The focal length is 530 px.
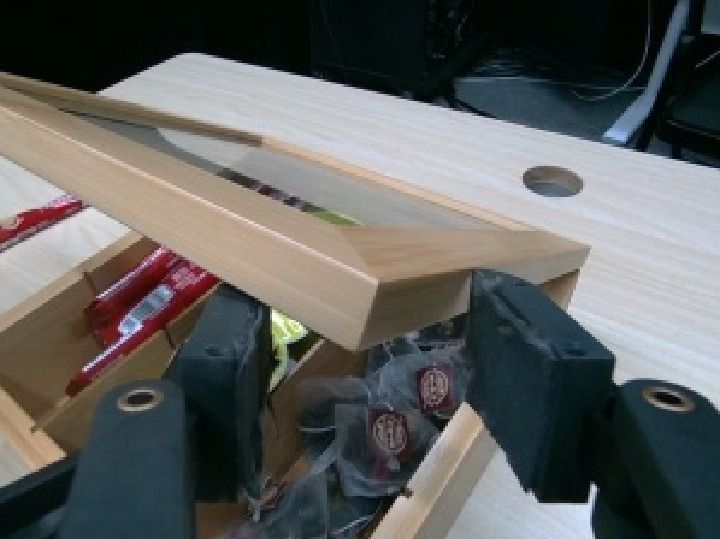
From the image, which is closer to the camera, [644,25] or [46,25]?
[46,25]

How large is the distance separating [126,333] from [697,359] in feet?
1.070

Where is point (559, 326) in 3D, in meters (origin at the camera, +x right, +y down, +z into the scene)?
(0.029, 0.008, 0.077)

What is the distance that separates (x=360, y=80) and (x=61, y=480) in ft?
6.625

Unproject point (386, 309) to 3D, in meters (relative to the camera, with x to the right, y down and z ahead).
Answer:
(0.004, 0.006, 0.080)

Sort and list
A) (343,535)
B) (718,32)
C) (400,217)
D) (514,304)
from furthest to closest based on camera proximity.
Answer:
(718,32), (400,217), (343,535), (514,304)

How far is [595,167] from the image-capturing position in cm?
48.0

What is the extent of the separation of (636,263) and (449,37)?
183.7 cm

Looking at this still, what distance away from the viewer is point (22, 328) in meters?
0.259

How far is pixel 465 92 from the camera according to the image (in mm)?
2053

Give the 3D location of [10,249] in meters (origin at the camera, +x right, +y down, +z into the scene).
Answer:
(-0.293, -0.017, 0.419)

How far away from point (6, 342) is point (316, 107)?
42.1 cm

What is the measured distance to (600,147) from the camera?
0.506m

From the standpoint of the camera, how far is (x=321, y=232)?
9.0 cm

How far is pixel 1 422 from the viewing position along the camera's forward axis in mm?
213

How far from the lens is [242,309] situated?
0.268ft

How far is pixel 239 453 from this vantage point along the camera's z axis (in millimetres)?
69

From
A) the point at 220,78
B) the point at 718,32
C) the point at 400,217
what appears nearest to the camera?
the point at 400,217

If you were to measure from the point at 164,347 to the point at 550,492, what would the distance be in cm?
21.4

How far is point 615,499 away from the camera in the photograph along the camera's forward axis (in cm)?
6.7

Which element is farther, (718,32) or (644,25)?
(644,25)

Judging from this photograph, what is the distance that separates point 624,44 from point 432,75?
2.397 ft

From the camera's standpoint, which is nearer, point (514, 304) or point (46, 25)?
point (514, 304)
